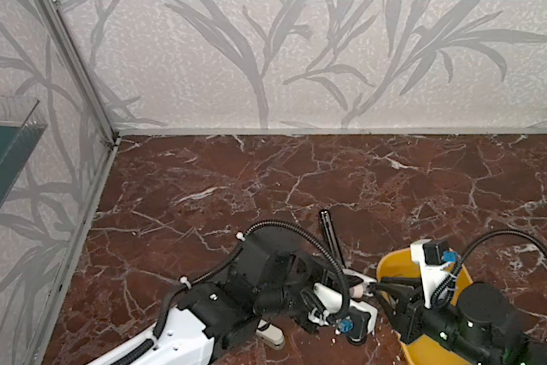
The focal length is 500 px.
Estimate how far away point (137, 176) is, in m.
1.156
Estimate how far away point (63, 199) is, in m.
1.080
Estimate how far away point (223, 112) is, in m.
1.237
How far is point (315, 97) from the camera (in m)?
1.206
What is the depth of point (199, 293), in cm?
59.4
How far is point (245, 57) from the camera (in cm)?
111.6
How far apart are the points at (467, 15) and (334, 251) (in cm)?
56.4
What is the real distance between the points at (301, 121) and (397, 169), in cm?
27.6
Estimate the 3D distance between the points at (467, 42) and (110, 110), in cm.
85.4
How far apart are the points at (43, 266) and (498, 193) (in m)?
0.981
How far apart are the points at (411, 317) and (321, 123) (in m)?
0.673
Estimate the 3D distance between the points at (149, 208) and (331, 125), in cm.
47.9
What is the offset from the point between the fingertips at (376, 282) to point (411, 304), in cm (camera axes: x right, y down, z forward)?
3.7, 1.0, -10.1
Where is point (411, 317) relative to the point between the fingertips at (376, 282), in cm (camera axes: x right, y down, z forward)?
3.7, 2.6, -10.2
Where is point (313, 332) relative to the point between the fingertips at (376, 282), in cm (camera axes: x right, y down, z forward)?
-9.8, 4.7, -10.0
